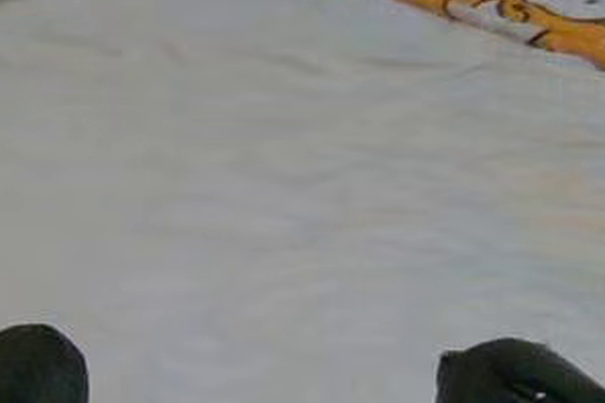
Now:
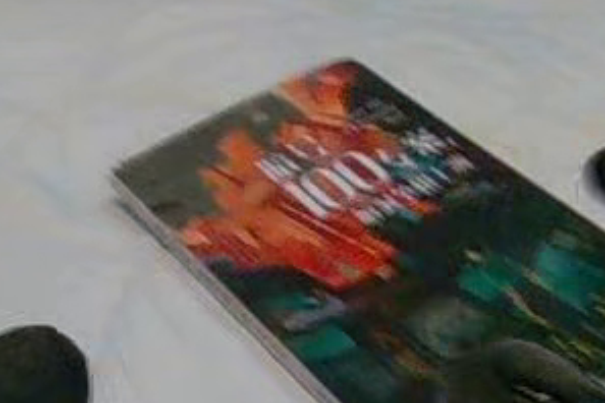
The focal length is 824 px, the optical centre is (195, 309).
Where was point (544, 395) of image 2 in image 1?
on the gripper
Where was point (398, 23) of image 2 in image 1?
[506, 287]
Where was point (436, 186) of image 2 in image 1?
out of view
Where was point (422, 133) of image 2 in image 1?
out of view
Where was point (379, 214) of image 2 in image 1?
out of view
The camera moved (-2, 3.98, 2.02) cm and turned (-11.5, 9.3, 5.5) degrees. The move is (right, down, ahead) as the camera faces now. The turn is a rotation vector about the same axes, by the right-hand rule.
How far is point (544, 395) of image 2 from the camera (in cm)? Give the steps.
Match in image 1: it moves with the camera, so can't triangulate
Estimated depth: about 8.3 cm
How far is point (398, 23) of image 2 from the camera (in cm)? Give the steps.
Match in image 1: (506, 287)
Lens distortion: small
Without the rotation = (506, 287) rotated by (11.5, -9.3, -5.5) degrees = (356, 100)
Parallax in y = 100 - 23 = 77 px
Pixels from centre = 100 - 309 = -209 px
Depth = (focal length * move down - pixels from centre * move ahead) / parallax = (824 * 3.98 - (-209) * 2.02) / 77 = (3279.52 - (-422.18)) / 77 = 3701.7 / 77 = 48.1 cm
